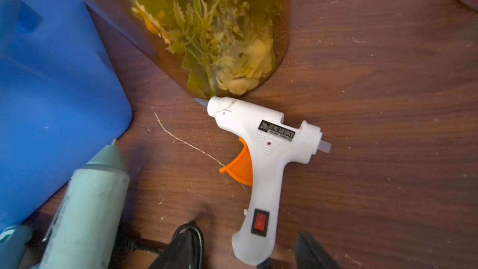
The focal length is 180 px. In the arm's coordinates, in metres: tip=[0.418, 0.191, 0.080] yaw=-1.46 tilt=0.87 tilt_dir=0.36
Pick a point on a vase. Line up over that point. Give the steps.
Vase: at (221, 39)
Going straight down, the gripper lands at: (255, 239)
Gap right in the picture ~ -0.011 m
Gap up in the picture ~ 0.123 m
Picture right, in the arm's axes = (cos(yaw), sin(yaw)) = (cos(-1.46), sin(-1.46)) = (0.111, -0.994)
Picture up, in the arm's axes = (-sin(yaw), cos(yaw)) = (0.994, 0.111)
Move = gap right * picture right + gap up * picture up = -0.011 * (0.111, -0.994) + 0.123 * (0.994, 0.111) = (0.121, 0.025) m
Target = tip + move = (0.418, 0.191) + (0.121, 0.025) = (0.539, 0.216) m
Distance to move = sqrt(0.121**2 + 0.025**2) = 0.124 m
Lined up to begin with (within 0.02 m)? 0.124 >= 0.02, so no
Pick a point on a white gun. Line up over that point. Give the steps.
White gun: at (264, 148)
Going straight down, the gripper lands at: (255, 239)
Gap right in the picture ~ 0.010 m
Gap up in the picture ~ 0.060 m
Picture right, in the arm's axes = (cos(yaw), sin(yaw)) = (cos(-1.46), sin(-1.46)) = (0.111, -0.994)
Picture up, in the arm's axes = (-sin(yaw), cos(yaw)) = (0.994, 0.111)
Move = gap right * picture right + gap up * picture up = 0.010 * (0.111, -0.994) + 0.060 * (0.994, 0.111) = (0.061, -0.003) m
Target = tip + move = (0.418, 0.191) + (0.061, -0.003) = (0.479, 0.188) m
Distance to move = sqrt(0.061**2 + (-0.003)**2) = 0.061 m
Lined up to begin with (within 0.02 m)? 0.061 >= 0.02, so no
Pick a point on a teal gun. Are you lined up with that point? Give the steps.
Teal gun: at (84, 203)
Going straight down, the gripper lands at: (255, 239)
Gap right in the picture ~ -0.131 m
Gap up in the picture ~ 0.022 m
Picture right, in the arm's axes = (cos(yaw), sin(yaw)) = (cos(-1.46), sin(-1.46)) = (0.111, -0.994)
Picture up, in the arm's axes = (-sin(yaw), cos(yaw)) = (0.994, 0.111)
Move = gap right * picture right + gap up * picture up = -0.131 * (0.111, -0.994) + 0.022 * (0.994, 0.111) = (0.007, 0.133) m
Target = tip + move = (0.418, 0.191) + (0.007, 0.133) = (0.425, 0.324) m
Distance to move = sqrt(0.007**2 + 0.133**2) = 0.133 m
Lined up (within 0.02 m)? 0.133 >= 0.02, so no
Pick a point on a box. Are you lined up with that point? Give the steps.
Box: at (44, 107)
Going straight down, the gripper lands at: (255, 239)
Gap right in the picture ~ -0.154 m
Gap up in the picture ~ 0.088 m
Picture right, in the arm's axes = (cos(yaw), sin(yaw)) = (cos(-1.46), sin(-1.46)) = (0.111, -0.994)
Picture up, in the arm's axes = (-sin(yaw), cos(yaw)) = (0.994, 0.111)
Move = gap right * picture right + gap up * picture up = -0.154 * (0.111, -0.994) + 0.088 * (0.994, 0.111) = (0.070, 0.163) m
Target = tip + move = (0.418, 0.191) + (0.070, 0.163) = (0.488, 0.354) m
Distance to move = sqrt(0.070**2 + 0.163**2) = 0.177 m
Lined up (within 0.02 m)? 0.177 >= 0.02, so no
